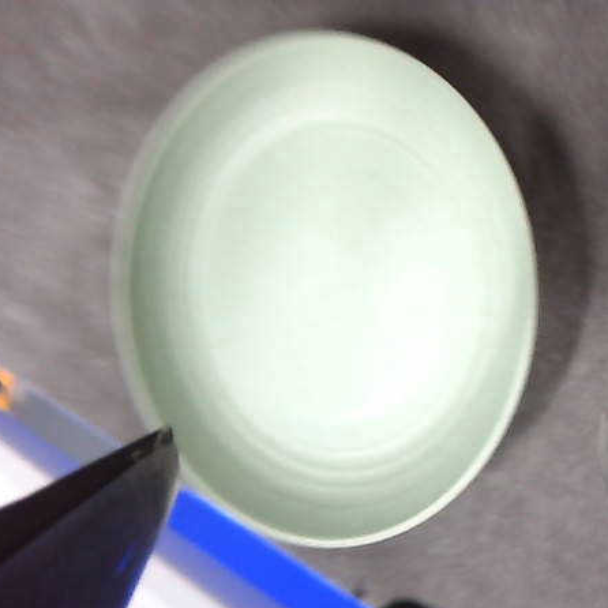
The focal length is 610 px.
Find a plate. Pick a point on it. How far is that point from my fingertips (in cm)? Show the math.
Where the fingertips would meet: at (394, 443), depth ≈ 13.4 cm
Plate: at (331, 280), depth ≈ 26.5 cm
Ahead = object depth - fingertip depth = 26.5 - 13.4 = 13.1 cm
Right of the fingertips ≈ -2.7 cm
Down from the fingertips ≈ -4.5 cm
Distance = sqrt(ahead^2 + right^2 + down^2) = sqrt(13.1^2 + (-2.7)^2 + (-4.5)^2) = 14.1 cm
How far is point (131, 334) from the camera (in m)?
0.293
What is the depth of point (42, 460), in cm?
37.9
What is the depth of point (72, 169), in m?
0.342
